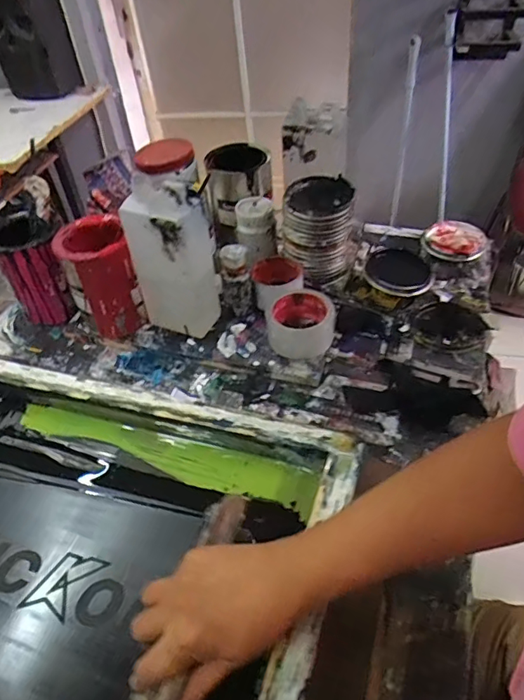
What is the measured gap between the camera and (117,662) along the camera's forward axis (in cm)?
44.9

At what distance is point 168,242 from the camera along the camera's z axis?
0.62m

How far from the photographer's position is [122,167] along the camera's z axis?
766 millimetres

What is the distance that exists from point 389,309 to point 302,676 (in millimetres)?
496

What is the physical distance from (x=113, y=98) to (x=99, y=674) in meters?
2.12

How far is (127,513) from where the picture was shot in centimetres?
55.1

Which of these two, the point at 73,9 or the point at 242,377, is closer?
the point at 242,377

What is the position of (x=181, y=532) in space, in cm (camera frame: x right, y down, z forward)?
(-8.4, 19.2, 52.2)

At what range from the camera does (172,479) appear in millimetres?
579

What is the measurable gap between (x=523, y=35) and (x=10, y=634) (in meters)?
2.12

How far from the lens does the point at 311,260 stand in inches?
29.91

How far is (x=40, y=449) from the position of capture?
0.62m

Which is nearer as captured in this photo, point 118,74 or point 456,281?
point 456,281

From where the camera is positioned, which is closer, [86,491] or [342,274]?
[86,491]

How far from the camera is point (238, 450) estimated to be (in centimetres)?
58.9

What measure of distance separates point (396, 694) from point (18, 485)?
0.45 meters

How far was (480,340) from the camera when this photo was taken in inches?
27.52

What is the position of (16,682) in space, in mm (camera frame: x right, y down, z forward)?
(-220, 297, 445)

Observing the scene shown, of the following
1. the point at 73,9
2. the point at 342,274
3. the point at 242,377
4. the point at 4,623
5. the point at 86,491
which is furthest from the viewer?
the point at 73,9

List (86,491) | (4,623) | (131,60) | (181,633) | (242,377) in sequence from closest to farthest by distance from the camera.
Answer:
(181,633)
(4,623)
(86,491)
(242,377)
(131,60)

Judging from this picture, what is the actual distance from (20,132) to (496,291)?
1.79 meters

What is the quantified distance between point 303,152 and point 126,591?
25.74 inches

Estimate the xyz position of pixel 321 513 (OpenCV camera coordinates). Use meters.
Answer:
(0.059, 0.162, 0.491)
